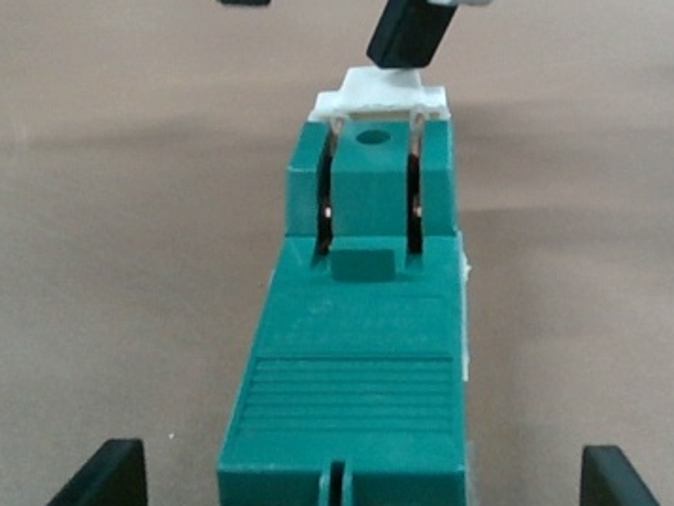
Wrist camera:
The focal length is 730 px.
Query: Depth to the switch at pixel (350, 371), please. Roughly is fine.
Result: About 14 centimeters.
